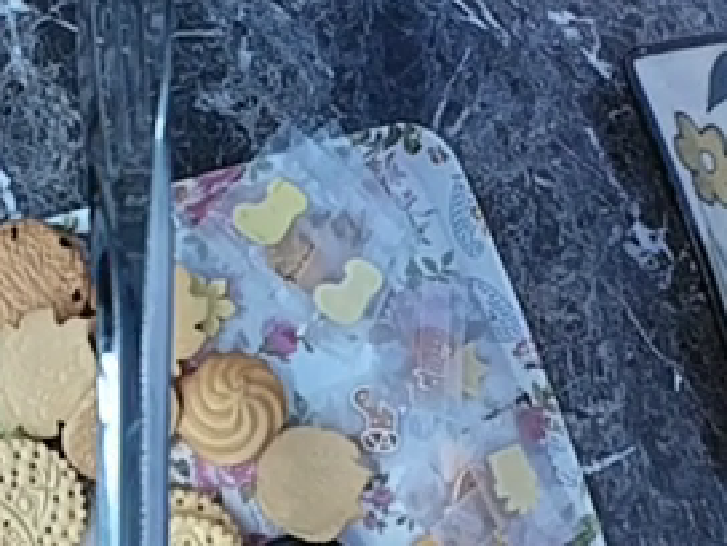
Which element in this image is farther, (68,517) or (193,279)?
(193,279)

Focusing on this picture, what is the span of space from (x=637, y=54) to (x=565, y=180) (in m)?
0.076

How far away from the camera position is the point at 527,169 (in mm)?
408

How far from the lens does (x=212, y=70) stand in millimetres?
368

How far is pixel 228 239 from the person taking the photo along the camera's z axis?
1.119ft

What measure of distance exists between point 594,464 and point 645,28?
0.226 metres

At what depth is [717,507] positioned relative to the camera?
1.310 feet

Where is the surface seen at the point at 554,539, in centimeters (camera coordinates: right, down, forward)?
(7.8, 10.4, 35.0)

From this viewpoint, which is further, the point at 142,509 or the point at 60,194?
the point at 60,194

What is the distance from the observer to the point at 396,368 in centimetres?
35.0

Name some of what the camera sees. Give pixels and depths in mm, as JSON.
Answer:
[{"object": "tile coaster", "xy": [725, 137], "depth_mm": 445}]

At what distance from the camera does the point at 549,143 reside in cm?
41.6

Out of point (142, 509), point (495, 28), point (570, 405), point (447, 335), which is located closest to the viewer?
point (142, 509)

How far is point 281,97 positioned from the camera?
1.232ft

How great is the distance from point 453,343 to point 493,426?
37 mm

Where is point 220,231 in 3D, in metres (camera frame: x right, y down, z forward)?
(-0.054, -0.016, 0.340)

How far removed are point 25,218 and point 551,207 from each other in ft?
0.744

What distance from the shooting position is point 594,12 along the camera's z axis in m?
0.450
